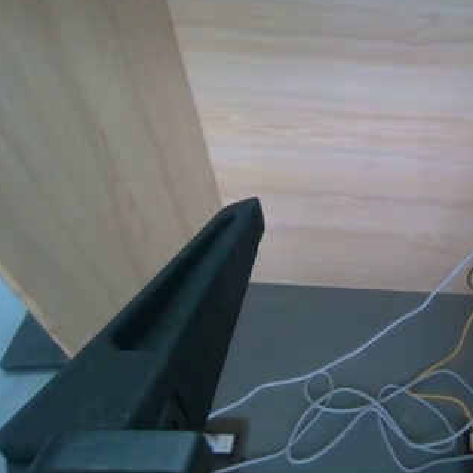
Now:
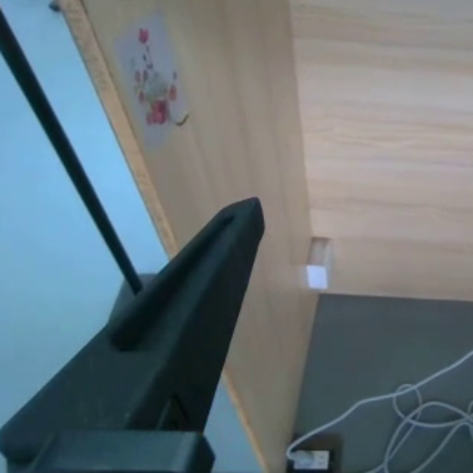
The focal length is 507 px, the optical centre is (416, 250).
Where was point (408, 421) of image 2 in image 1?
[316, 407]
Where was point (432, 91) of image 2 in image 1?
[317, 77]
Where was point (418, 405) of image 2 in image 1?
[329, 391]
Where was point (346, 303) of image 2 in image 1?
[270, 290]
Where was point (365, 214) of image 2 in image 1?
[275, 201]
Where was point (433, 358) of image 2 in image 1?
[350, 344]
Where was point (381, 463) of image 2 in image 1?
[285, 447]
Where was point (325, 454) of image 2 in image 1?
[230, 438]
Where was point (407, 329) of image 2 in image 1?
[327, 317]
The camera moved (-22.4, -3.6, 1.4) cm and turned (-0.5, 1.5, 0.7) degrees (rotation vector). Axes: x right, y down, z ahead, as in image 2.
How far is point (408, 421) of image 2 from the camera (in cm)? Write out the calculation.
Same point in image 1: (316, 407)
Lens distortion: small
Without the rotation = (316, 407) rotated by (0.5, -1.5, -0.7) degrees = (304, 404)
Shift in x = 304 − 408 = -104 px
Pixels from centre = 304 − 416 = -112 px
Depth = (focal length × move right − pixels from centre × move ahead) / shift = (507 × (-22.4) − (-112) × 1.4) / (-104) = (-11356.8 − (-156.8)) / (-104) = -11200 / (-104) = 107.7 cm
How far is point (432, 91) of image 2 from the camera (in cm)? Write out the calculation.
Same point in image 1: (317, 77)
Lens distortion: small
Without the rotation = (317, 77) rotated by (0.5, -1.5, -0.7) degrees = (301, 72)
Shift in x = 301 − 432 = -131 px
Pixels from centre = 301 − 416 = -115 px
Depth = (focal length × move right − pixels from centre × move ahead) / shift = (507 × (-22.4) − (-115) × 1.4) / (-131) = (-11356.8 − (-161)) / (-131) = -11195.8 / (-131) = 85.5 cm
